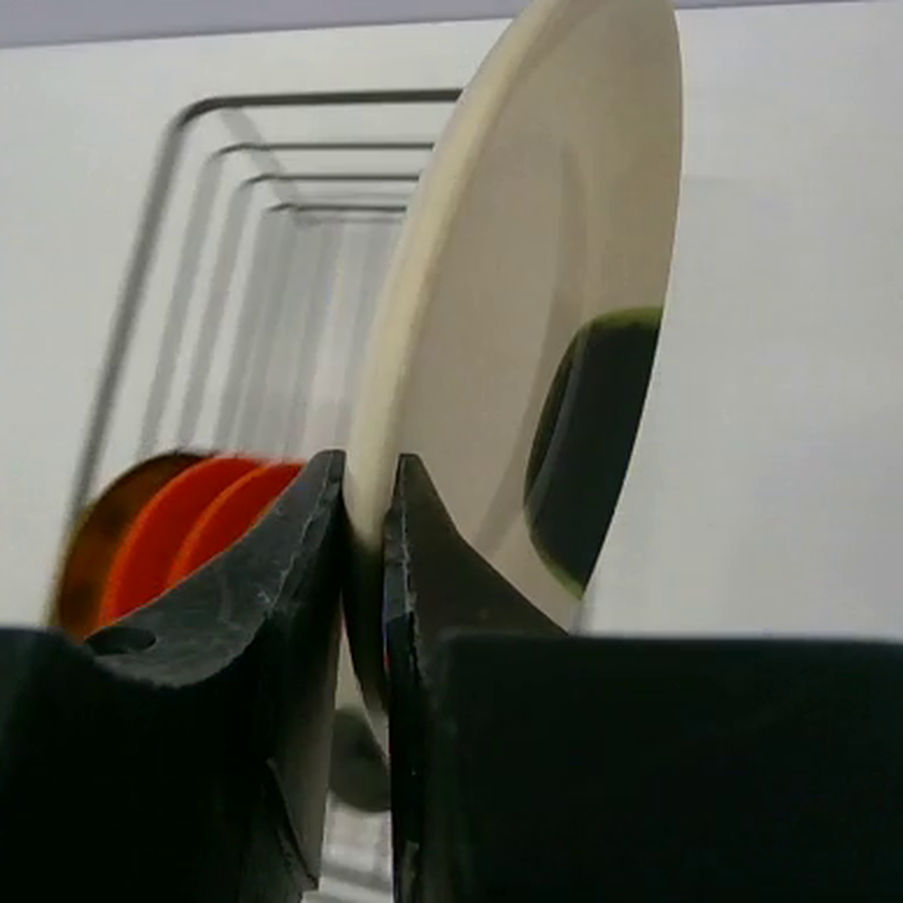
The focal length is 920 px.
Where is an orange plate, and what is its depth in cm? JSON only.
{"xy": [152, 545], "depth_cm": 39.5}
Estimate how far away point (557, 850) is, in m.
0.030
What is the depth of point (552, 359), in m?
0.226
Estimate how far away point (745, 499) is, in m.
0.462
